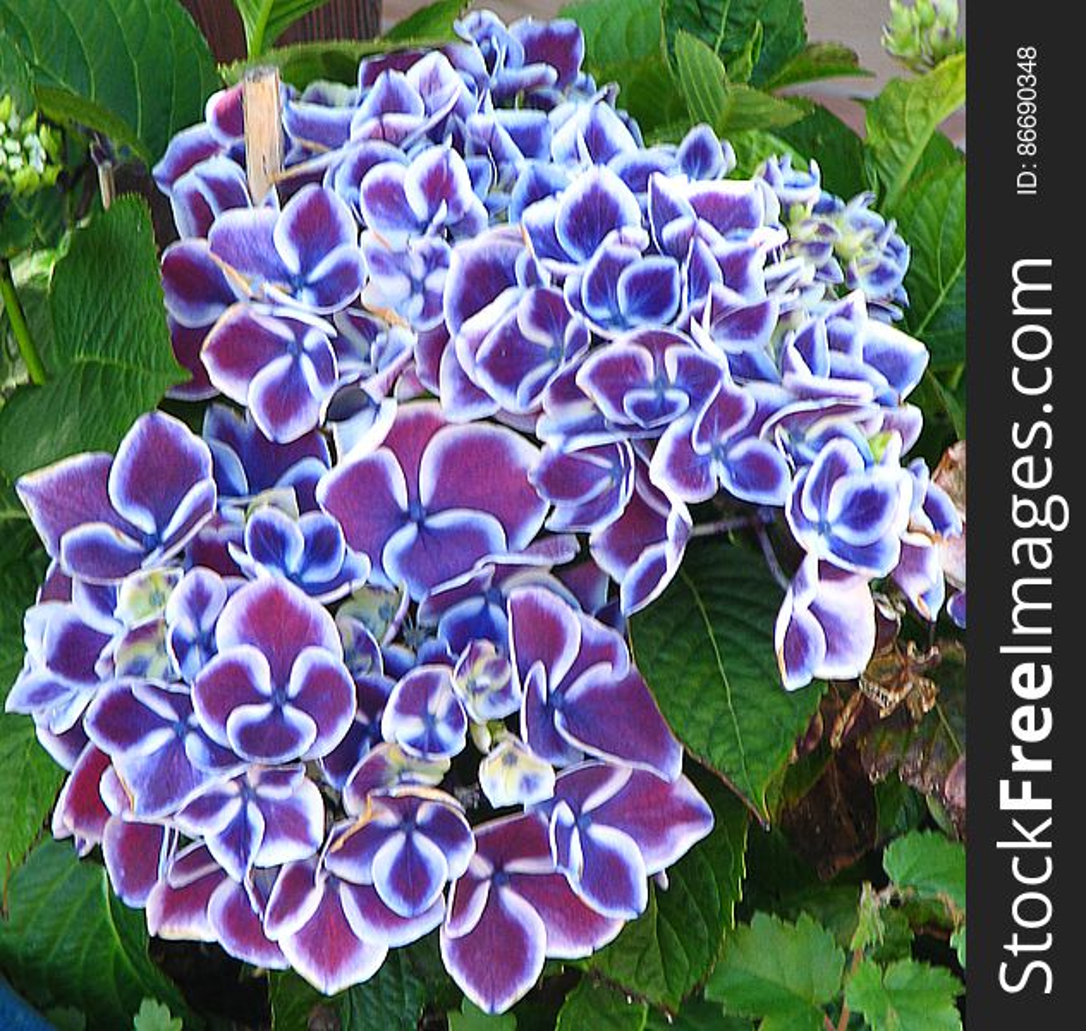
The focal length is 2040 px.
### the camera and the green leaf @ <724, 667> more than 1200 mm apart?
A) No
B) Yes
A) No

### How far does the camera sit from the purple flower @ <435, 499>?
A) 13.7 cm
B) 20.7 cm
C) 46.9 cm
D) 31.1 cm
C) 46.9 cm

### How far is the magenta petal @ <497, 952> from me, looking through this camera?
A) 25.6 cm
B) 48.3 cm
B) 48.3 cm

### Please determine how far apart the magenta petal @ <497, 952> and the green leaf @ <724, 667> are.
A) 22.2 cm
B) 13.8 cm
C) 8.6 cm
C) 8.6 cm

